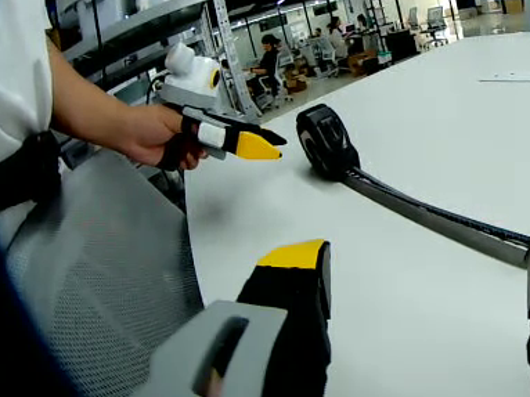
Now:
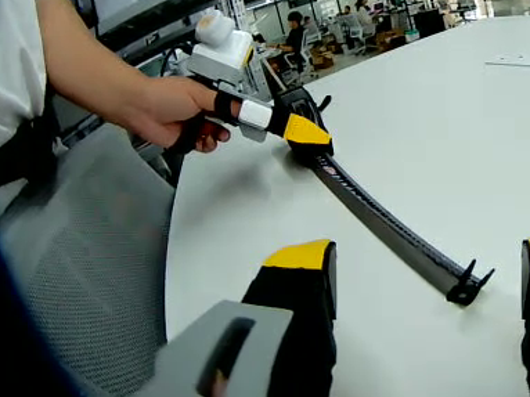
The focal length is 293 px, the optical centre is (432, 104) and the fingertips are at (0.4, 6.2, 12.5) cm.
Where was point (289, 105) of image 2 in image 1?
[316, 123]
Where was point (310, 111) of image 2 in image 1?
[339, 127]
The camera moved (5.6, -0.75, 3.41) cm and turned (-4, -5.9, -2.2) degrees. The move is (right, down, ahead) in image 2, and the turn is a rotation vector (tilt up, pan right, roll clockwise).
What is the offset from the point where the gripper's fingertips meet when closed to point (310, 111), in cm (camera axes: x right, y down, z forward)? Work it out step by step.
Same point in image 1: (339, 127)
Lens distortion: small
Corrected for the turn = (339, 127) rotated by (4, 5.9, 2.2) degrees = (371, 103)
Shift in x = 371 - 310 = 61 px
Pixels from centre = 371 - 432 = -61 px
Depth = (focal length × move right - pixels from centre × move ahead) / shift = (293 × 5.6 - (-61) × 3.41) / 61 = (1640.8 - (-208.01)) / 61 = 1848.81 / 61 = 30.3 cm
Right of the camera ≈ -13.4 cm
Down from the camera ≈ 0.8 cm
Offset = (right, down, depth) - fingertips = (-13.4, 0.8, 30.3) - (0.4, 6.2, 12.5) = (-13.8, -5.4, 17.8) cm
Is that point where the fingertips would close? no
